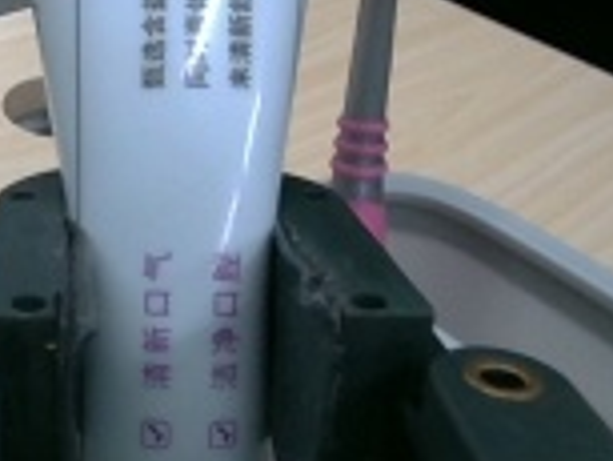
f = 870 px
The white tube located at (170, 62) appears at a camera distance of 3.3 inches.
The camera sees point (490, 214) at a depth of 6.5 inches.
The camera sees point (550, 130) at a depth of 16.4 inches.
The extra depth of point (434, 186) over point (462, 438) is 3.8 inches.
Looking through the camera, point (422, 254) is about 6.7 inches away.
